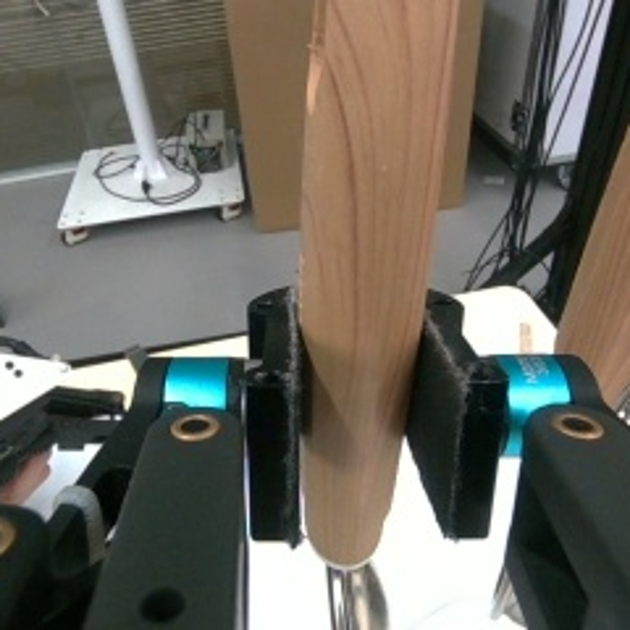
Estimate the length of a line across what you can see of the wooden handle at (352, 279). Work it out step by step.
Actual size ≈ 1.8 cm
Opposite edges: (300, 275), (425, 285)
Size in the image = √((425 − 300)² + (285 − 275)²) = 125 px
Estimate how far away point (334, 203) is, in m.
0.077
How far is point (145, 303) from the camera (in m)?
1.755
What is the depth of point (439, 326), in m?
0.091
